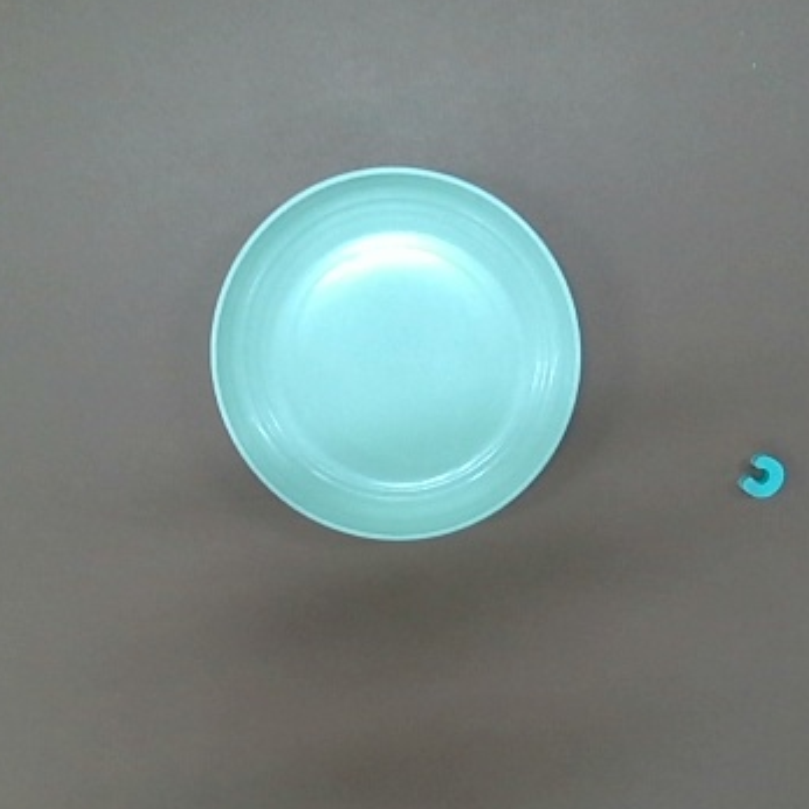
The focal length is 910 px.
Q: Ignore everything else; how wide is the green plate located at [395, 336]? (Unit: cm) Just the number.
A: 19.6
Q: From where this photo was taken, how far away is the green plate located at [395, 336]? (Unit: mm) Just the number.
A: 499
